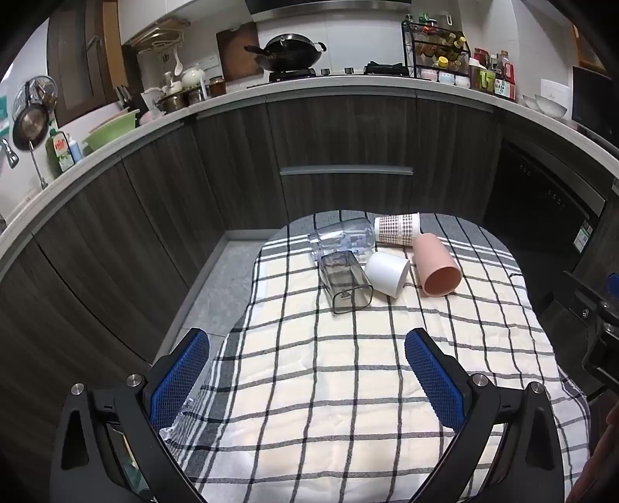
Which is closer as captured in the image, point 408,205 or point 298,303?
point 298,303

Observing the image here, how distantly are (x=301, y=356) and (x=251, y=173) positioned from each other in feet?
3.12

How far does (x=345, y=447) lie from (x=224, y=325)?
0.87 metres

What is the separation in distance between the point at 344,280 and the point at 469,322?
0.24m

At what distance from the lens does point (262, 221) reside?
125.4 centimetres

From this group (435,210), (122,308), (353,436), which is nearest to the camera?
(353,436)

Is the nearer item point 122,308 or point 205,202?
point 122,308

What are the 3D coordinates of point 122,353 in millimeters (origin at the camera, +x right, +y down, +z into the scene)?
(-639, 313, 596)

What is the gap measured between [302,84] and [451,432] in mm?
1053

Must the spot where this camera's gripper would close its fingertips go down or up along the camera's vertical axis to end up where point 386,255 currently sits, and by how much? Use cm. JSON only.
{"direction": "up", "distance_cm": 4.6}

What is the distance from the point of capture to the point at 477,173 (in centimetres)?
82.6

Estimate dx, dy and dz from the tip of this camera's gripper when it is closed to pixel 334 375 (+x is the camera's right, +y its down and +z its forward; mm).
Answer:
(40, 125, 178)

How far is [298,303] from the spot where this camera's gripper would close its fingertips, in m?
0.28

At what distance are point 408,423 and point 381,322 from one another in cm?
17.0

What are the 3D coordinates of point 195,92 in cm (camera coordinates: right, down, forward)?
(-69.7, -106.0, 108.2)

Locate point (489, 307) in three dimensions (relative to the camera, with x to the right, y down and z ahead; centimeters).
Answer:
(33.7, 8.3, 33.9)

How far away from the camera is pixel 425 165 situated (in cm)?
87.7

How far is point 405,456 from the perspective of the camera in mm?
204

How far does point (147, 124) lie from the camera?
0.62m

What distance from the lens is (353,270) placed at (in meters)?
0.42

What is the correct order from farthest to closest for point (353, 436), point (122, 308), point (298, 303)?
point (122, 308)
point (298, 303)
point (353, 436)

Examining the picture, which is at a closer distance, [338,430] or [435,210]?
[338,430]

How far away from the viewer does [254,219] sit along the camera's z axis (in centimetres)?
125.6

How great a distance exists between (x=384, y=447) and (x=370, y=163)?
38.74 inches

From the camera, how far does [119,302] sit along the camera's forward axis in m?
0.61

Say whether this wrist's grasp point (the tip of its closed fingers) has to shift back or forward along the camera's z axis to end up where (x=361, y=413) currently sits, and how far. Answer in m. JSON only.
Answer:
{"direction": "forward", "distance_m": 0.131}

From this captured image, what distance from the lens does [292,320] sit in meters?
0.39
